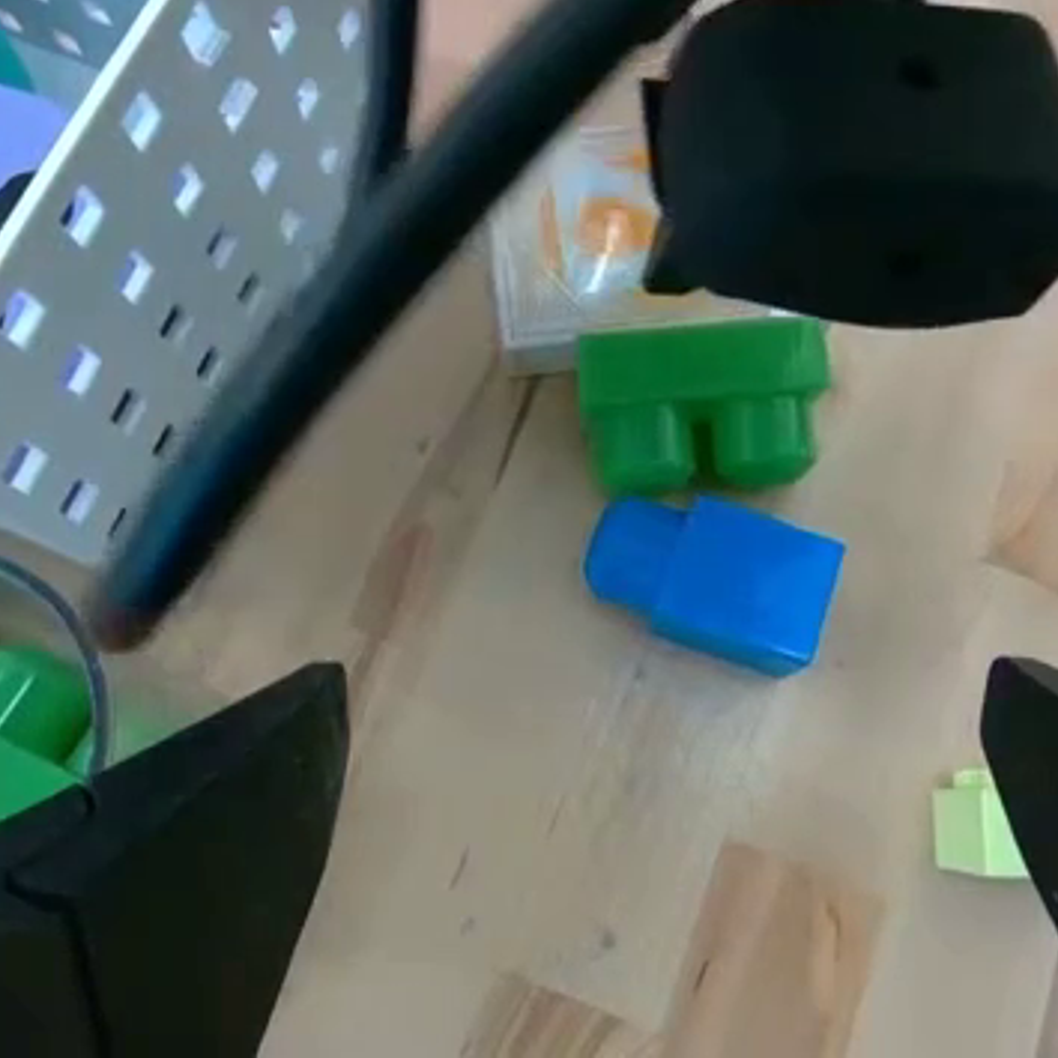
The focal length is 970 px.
**I'm about to grab the blue plastic brick at column 709, row 566. How wide is it?
A. 4 cm B. 5 cm**
A

**Do you know how wide the green brick at column 694, row 390 is?
A. 4 cm B. 6 cm C. 1 cm D. 2 cm**
B

**which of the green brick at column 694, row 390 and the white perforated metal basket does the camera see from farther away
A. the green brick B. the white perforated metal basket**
A

**Guess how far the blue plastic brick at column 709, row 566 is from the lens.
A. 13 cm B. 23 cm**
B

**Any idea how far the green brick at column 694, row 390 is from the blue plastic brick at column 709, row 566?
A. 8 cm B. 5 cm**
B

**What is the longest dimension of the blue plastic brick at column 709, row 566?
A. 2 cm B. 3 cm C. 10 cm D. 6 cm**
D

